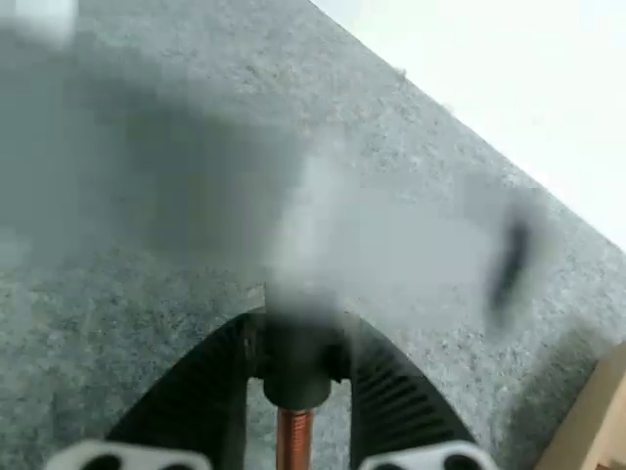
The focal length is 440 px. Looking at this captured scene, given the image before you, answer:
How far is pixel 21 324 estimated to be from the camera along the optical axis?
17.8 cm

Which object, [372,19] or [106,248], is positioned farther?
[372,19]

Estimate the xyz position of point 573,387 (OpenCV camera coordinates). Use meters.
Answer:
(0.155, 0.094, 0.275)

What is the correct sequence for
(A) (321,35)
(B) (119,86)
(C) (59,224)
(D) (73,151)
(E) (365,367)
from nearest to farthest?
(E) (365,367)
(C) (59,224)
(D) (73,151)
(B) (119,86)
(A) (321,35)

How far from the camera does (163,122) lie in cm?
28.4

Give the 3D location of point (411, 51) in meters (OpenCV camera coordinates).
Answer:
(0.090, -0.189, 0.457)

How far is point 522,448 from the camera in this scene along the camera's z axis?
232 millimetres

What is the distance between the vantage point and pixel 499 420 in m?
0.24

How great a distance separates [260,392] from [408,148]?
0.836ft

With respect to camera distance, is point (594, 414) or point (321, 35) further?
point (321, 35)

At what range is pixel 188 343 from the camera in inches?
7.88

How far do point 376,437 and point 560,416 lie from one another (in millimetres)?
226

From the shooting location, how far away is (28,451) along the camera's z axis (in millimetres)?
154

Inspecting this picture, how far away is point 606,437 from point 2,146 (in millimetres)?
329

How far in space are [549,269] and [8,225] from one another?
35.2 centimetres

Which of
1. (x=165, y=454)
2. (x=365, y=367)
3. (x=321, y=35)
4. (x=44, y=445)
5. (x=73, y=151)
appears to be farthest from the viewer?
(x=321, y=35)

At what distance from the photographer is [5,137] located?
23.2cm

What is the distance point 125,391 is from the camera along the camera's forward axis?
0.584 feet

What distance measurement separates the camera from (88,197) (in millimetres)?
228

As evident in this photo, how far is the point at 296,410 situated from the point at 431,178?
0.28m

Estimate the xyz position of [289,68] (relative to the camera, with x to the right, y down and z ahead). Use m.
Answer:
(-0.031, -0.147, 0.390)

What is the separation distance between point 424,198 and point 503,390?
0.15m

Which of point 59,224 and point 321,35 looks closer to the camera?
point 59,224
